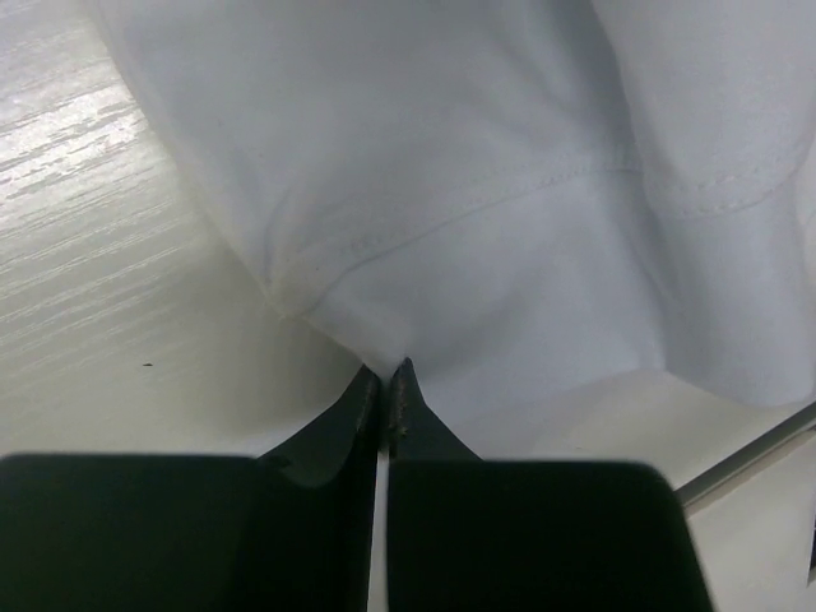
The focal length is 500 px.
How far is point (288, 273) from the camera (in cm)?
13.0
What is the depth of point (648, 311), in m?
0.171
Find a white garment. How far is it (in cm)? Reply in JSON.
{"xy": [531, 198], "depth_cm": 14.7}
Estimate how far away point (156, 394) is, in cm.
13.1
